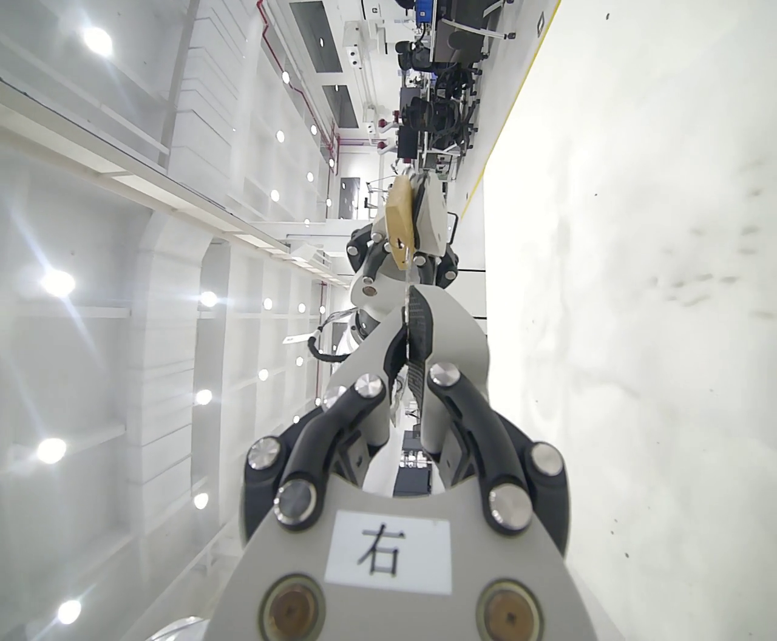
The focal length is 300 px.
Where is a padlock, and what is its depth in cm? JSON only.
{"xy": [400, 221], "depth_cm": 16.5}
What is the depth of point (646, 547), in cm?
18.1
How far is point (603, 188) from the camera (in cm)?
22.6
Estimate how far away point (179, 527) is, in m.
3.142
